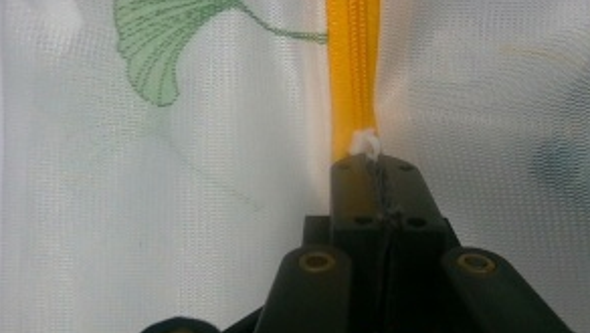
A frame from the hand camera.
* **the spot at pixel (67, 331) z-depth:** 132 mm
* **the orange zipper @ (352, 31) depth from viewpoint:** 114 mm
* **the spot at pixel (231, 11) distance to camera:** 135 mm
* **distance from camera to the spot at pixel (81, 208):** 135 mm
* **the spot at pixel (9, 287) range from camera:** 133 mm
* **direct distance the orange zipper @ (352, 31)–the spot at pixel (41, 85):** 92 mm
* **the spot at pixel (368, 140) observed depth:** 110 mm
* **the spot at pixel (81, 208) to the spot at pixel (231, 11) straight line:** 74 mm
